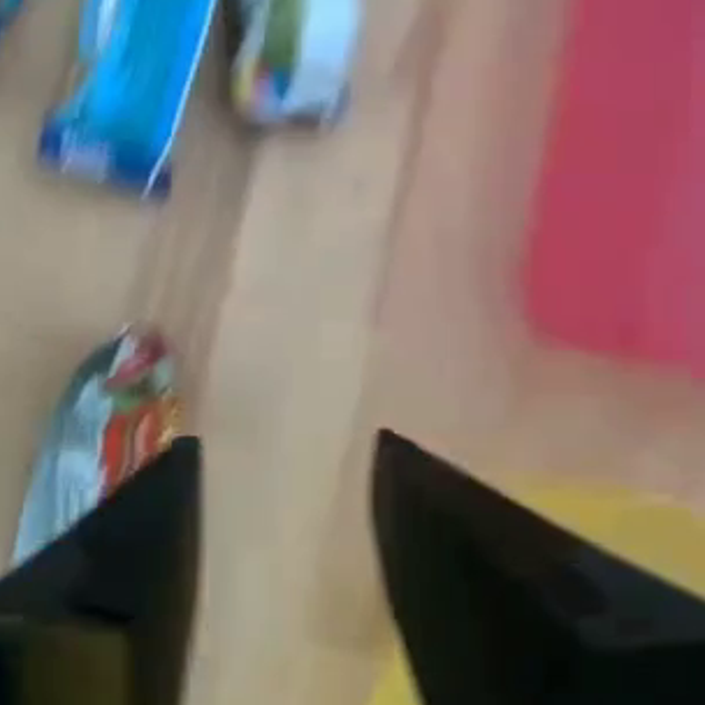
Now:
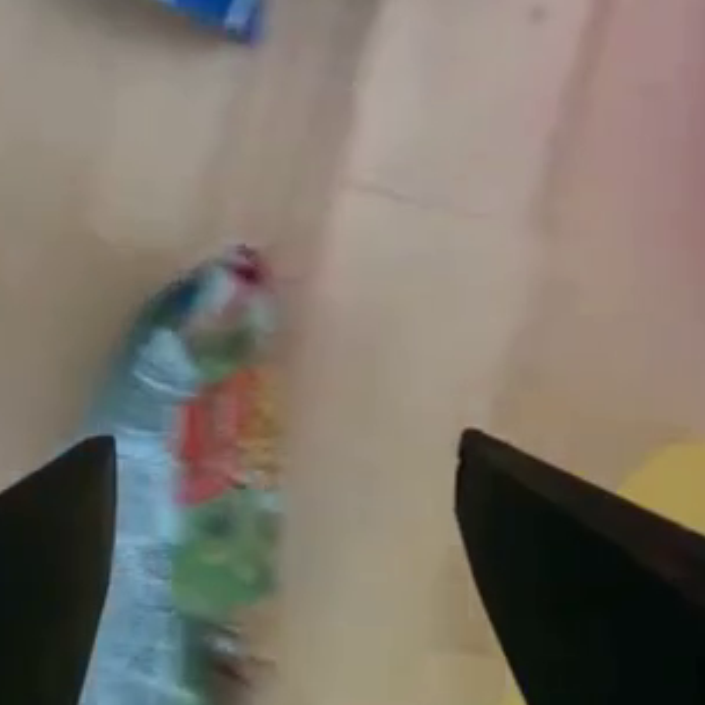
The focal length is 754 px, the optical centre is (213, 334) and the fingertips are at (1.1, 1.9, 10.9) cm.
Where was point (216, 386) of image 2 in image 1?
[130, 417]
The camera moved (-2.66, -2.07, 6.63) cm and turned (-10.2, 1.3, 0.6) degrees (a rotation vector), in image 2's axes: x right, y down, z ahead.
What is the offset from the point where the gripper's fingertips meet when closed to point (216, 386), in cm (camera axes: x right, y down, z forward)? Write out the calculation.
Match in image 1: (130, 417)
Lens distortion: small
Corrected for the turn = (130, 417) rotated by (10.2, -1.3, -0.6) degrees = (113, 283)
Disparity in x = 113 − 216 = -103 px
Pixels from centre = 113 − 213 = -100 px
Depth = (focal length × move right − pixels from centre × move ahead) ÷ disparity = (754 × (-2.66) − (-100) × 6.63) ÷ (-103) = (-2005.64 − (-663)) ÷ (-103) = -1342.64 ÷ (-103) = 13.0 cm
Right of the camera = (x − centre x) × depth ÷ focal length = (216 − 213) × 13.0 ÷ 754 = 0.1 cm
Down from the camera = (y − centre y) × depth ÷ focal length = (386 − 334) × 13.0 ÷ 754 = 0.9 cm
From the fingertips = (right, down, depth) − fingertips = (0.1, 0.9, 13.0) − (1.1, 1.9, 10.9) = (-1.0, -1.0, 2.1) cm
Would the fingertips close on that exact spot? no
